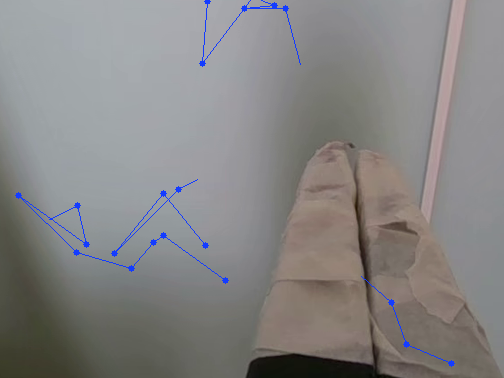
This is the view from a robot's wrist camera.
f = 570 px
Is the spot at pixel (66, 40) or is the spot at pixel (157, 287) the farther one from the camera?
the spot at pixel (157, 287)

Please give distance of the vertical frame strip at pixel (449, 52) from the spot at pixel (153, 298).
46.7 centimetres

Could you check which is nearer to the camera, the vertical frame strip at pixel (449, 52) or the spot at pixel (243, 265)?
the vertical frame strip at pixel (449, 52)

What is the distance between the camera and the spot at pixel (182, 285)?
73.9 centimetres

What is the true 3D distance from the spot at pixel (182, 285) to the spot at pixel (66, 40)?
32.5 centimetres

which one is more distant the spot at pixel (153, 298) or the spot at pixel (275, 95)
the spot at pixel (153, 298)

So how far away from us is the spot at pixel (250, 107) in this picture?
60.7 centimetres

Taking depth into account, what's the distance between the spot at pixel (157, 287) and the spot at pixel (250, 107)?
27.7 centimetres

